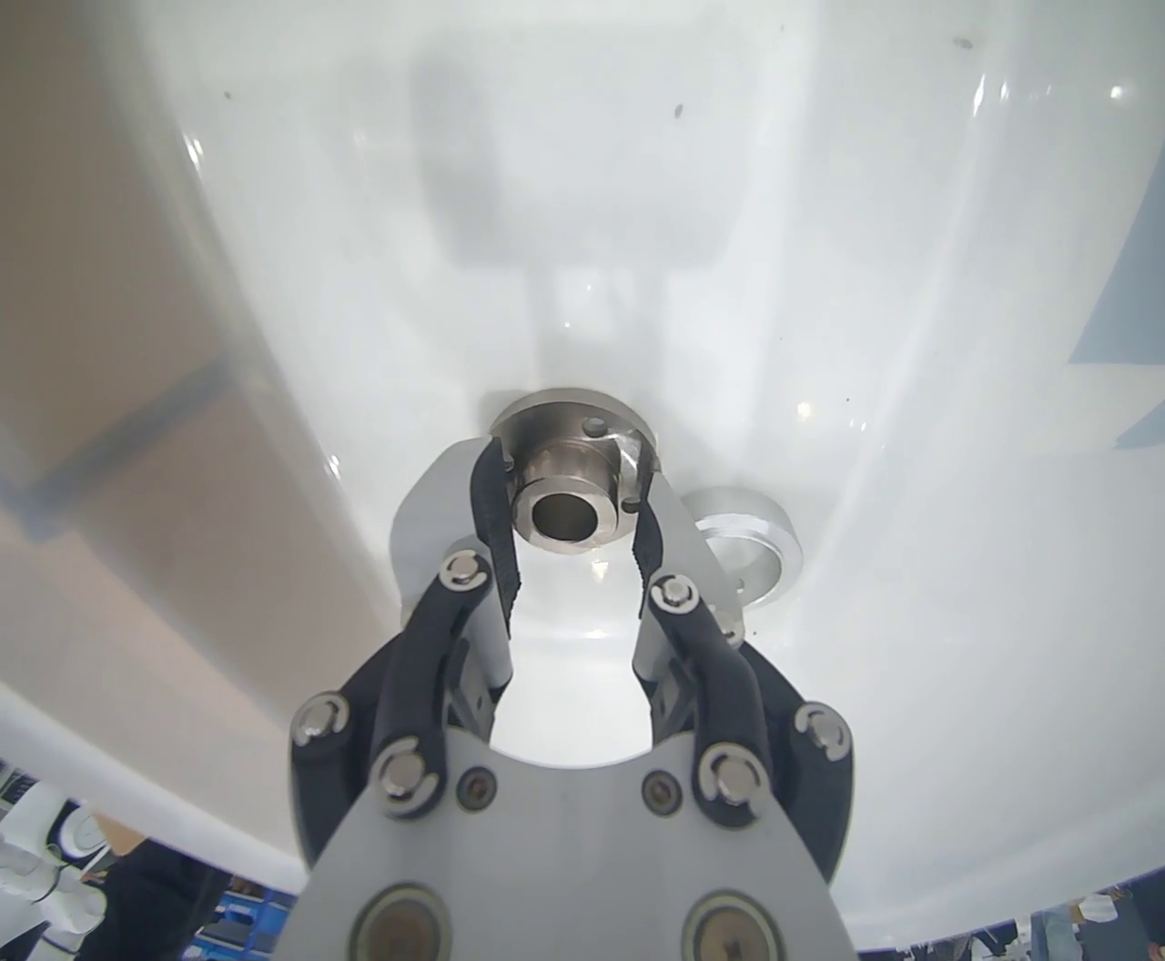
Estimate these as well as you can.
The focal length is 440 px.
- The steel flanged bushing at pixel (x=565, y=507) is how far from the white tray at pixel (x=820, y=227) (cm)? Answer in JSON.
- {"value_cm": 9.0}
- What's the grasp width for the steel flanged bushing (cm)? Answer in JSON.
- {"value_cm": 4.1}
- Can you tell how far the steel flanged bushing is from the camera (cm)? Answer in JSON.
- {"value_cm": 12.4}
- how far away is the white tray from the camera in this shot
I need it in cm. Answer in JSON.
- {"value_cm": 9.3}
